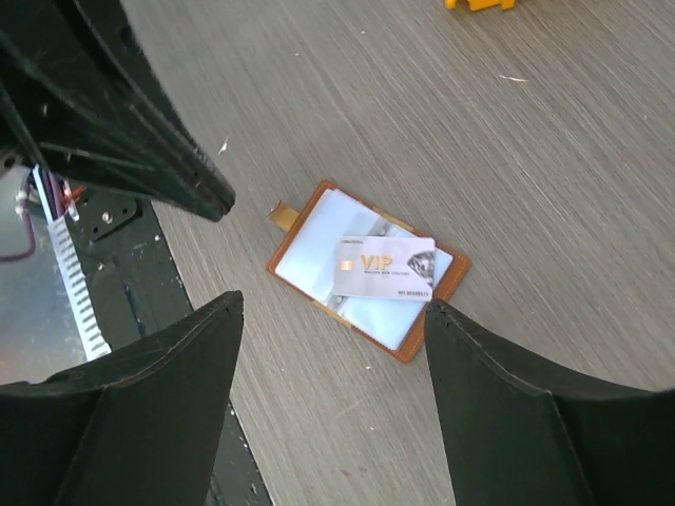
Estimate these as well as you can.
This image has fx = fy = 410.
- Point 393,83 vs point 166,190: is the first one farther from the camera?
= Yes
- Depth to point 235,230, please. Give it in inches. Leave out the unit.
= 16.2
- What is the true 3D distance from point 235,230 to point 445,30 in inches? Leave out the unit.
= 11.2
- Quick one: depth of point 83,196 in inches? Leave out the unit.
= 18.0
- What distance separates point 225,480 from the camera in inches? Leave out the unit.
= 14.3
